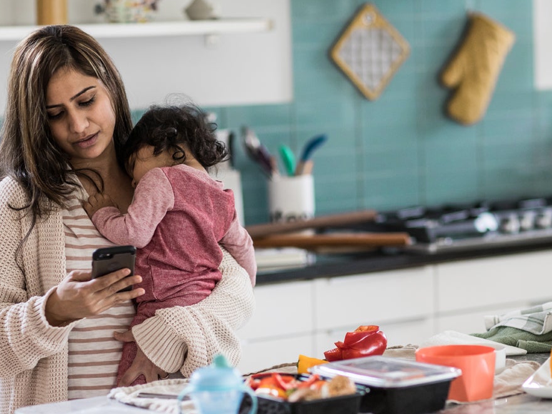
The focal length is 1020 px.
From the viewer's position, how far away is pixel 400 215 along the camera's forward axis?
3.92m

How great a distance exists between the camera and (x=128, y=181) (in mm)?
2165

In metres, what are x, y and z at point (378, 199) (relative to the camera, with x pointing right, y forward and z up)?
(0.40, 4.02, 0.03)

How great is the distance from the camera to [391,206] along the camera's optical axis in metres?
4.06

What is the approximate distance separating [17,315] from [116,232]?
251 mm

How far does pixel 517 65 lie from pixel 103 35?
6.25 ft

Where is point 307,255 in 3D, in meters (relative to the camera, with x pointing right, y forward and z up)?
(0.11, 3.40, -0.16)

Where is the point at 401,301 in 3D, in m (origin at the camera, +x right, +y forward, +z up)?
(0.42, 3.39, -0.32)

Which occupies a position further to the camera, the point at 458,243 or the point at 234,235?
the point at 458,243

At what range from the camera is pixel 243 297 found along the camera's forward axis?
2.08 metres

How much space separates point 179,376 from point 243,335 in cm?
108

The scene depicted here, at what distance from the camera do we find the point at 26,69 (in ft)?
6.47

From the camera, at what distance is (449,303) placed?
348cm

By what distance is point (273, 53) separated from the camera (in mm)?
3770

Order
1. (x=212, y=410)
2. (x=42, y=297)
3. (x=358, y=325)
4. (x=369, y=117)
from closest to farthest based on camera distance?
(x=212, y=410) → (x=42, y=297) → (x=358, y=325) → (x=369, y=117)

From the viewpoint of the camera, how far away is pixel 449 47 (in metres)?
4.12

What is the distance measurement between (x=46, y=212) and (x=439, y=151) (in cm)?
244

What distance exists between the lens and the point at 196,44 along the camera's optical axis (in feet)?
11.9

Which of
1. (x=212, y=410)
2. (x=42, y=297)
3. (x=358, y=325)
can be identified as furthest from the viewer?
(x=358, y=325)

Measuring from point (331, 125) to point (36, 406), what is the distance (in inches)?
93.4

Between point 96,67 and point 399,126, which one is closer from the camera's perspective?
point 96,67

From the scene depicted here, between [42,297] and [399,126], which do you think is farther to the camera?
[399,126]

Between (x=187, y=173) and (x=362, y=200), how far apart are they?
1.97m
